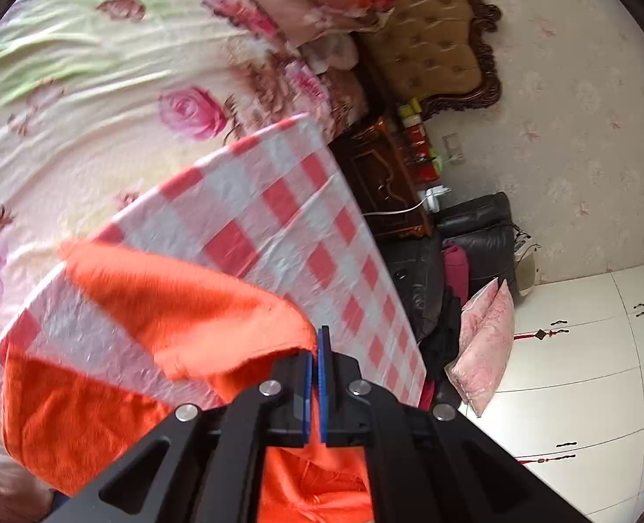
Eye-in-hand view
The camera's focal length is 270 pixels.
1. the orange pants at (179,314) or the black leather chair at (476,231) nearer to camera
the orange pants
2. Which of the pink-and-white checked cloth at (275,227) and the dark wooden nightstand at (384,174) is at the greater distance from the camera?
the dark wooden nightstand
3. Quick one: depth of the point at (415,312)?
90.1 centimetres
